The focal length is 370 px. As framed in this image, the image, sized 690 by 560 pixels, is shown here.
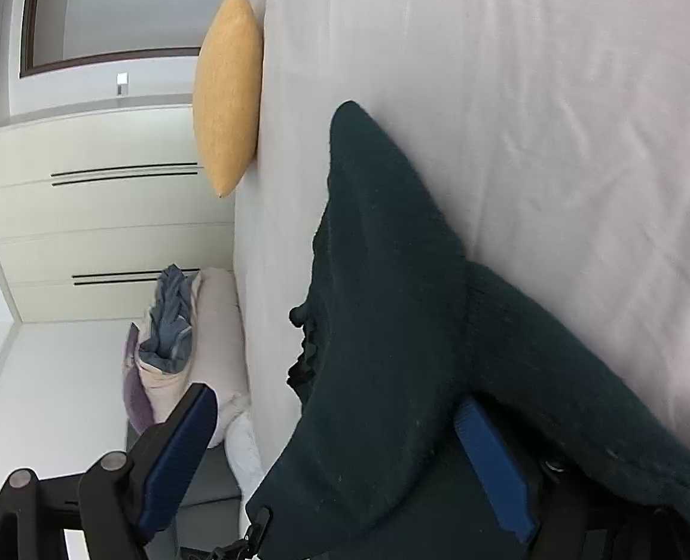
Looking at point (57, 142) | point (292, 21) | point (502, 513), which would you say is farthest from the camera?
point (57, 142)

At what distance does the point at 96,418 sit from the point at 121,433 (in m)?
0.231

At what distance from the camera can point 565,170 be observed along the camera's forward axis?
87mm

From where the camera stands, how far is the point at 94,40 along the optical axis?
2.408 metres

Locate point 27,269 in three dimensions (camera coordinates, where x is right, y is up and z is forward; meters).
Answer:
(-2.397, 0.083, 2.007)

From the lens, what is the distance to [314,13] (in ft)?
0.959

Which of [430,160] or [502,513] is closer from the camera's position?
[502,513]

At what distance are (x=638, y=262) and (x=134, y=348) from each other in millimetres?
1572

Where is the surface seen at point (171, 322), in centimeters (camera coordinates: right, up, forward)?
(-65.8, -16.1, 128.0)

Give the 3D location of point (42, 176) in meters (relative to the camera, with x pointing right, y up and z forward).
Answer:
(-1.991, 0.699, 1.741)

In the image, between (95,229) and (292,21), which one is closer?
(292,21)

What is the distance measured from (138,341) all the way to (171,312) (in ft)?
0.621

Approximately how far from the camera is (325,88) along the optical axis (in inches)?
11.08

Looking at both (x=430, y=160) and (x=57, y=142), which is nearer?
(x=430, y=160)

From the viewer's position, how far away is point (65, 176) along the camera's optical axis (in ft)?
6.005

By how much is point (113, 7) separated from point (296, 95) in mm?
3857

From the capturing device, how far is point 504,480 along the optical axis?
76 mm

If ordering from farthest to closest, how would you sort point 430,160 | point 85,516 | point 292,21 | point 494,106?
point 292,21
point 430,160
point 494,106
point 85,516

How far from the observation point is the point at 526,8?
0.083 m

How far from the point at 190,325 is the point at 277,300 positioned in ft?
2.842

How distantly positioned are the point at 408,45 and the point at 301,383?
0.325 meters

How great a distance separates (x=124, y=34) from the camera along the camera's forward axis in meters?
2.515

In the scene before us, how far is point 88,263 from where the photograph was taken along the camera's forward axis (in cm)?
220.8
